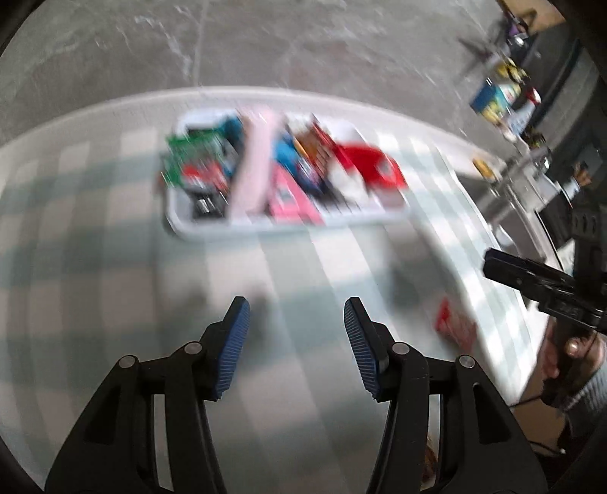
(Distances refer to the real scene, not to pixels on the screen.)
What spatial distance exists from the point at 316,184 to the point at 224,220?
0.111 meters

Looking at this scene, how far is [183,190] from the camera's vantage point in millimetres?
195

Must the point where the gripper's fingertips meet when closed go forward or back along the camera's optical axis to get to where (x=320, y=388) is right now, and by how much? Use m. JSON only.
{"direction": "forward", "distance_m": 0.040}

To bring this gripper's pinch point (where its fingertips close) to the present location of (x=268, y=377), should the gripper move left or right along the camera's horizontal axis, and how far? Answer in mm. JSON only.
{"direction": "left", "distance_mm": 22}

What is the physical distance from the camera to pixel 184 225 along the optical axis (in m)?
0.180

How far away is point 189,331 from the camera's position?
6.51 inches

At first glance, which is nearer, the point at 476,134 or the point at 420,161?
the point at 420,161

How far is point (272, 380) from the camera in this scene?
16.5 centimetres

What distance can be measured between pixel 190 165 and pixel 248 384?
19.9 cm

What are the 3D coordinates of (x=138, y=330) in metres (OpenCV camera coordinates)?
(-0.129, 0.067, 0.151)

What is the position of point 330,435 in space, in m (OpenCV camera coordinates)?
(0.029, 0.159, 0.150)

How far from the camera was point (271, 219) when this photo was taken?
207 millimetres

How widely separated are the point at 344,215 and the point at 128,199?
0.773ft

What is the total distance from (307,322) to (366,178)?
178 millimetres

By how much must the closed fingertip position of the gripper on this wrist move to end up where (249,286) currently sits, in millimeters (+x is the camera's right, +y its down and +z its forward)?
(-41, -1, 71)

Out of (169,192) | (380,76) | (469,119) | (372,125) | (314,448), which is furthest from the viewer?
(469,119)

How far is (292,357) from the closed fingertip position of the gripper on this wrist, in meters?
0.074

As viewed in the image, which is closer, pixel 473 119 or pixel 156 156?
pixel 156 156

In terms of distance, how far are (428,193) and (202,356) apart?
42.6 cm

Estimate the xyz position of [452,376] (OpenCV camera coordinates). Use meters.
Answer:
(0.056, 0.046, 0.061)

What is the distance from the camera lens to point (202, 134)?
0.222 meters

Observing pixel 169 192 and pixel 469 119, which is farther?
pixel 469 119

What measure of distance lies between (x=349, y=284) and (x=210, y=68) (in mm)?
320

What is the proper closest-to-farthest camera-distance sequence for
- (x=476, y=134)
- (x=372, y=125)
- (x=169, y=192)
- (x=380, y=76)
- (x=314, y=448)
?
(x=314, y=448), (x=169, y=192), (x=380, y=76), (x=372, y=125), (x=476, y=134)

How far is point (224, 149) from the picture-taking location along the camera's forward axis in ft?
0.721

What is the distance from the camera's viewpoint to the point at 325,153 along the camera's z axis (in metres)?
0.252

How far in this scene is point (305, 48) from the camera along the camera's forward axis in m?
0.241
